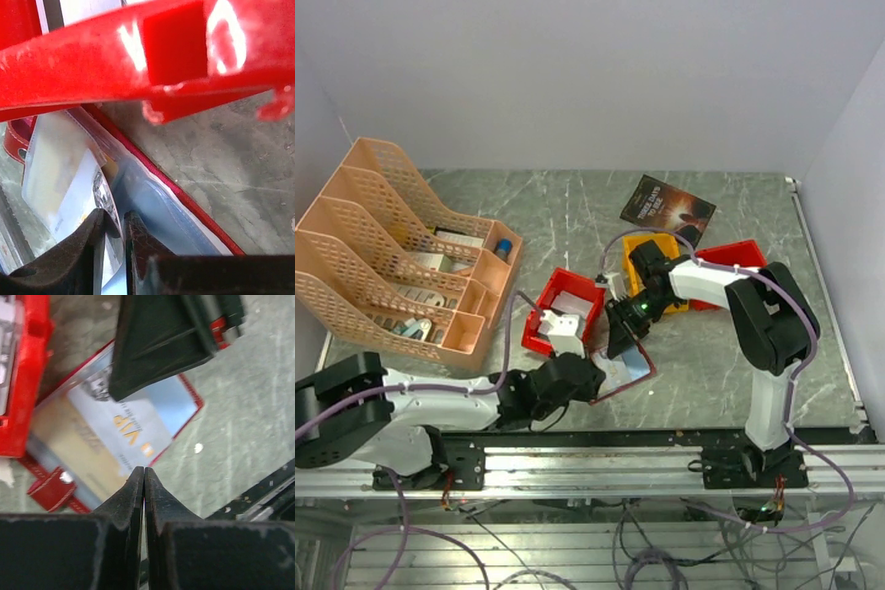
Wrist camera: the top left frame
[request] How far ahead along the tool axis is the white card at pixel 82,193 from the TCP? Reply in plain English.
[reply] The white card at pixel 82,193: 1.4 cm.
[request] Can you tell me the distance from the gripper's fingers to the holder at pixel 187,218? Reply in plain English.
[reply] Looks like 3.5 cm.
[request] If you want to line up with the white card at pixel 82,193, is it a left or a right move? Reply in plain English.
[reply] It's left for the white card at pixel 82,193.
